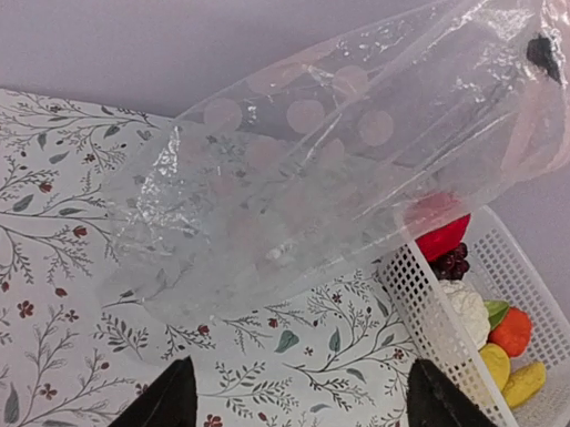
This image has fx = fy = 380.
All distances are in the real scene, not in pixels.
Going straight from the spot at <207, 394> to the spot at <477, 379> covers 26.4 cm.
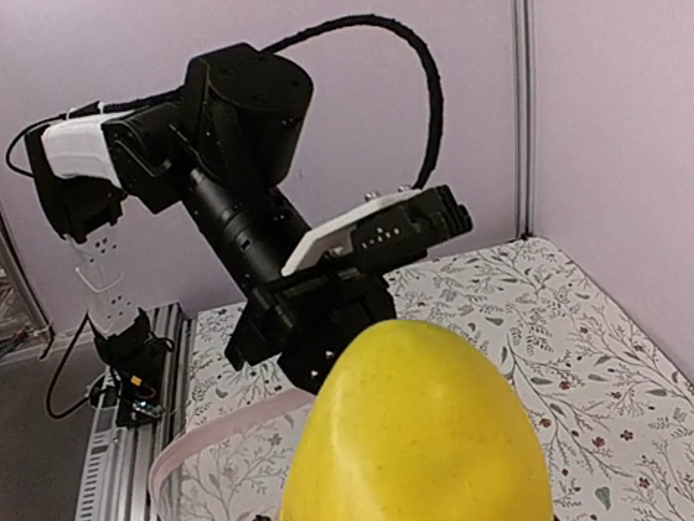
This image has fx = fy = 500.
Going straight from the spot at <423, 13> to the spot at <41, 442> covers 95.2 cm.
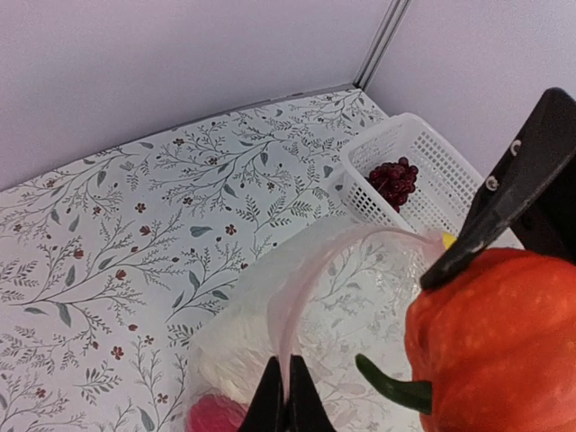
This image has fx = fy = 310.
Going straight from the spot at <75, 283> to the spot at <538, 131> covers 47.1 cm.
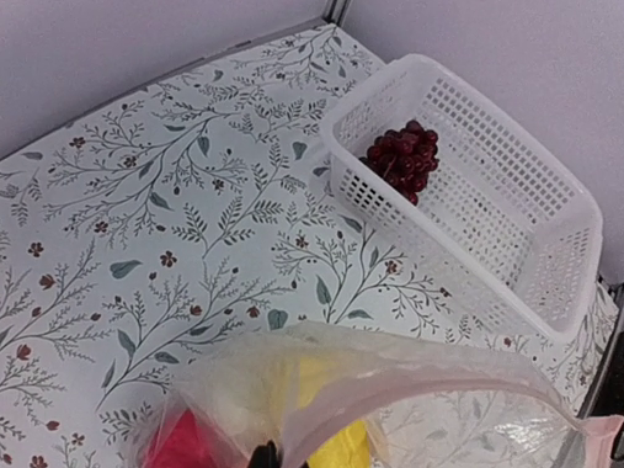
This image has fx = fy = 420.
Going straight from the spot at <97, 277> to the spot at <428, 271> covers 35.4 cm.
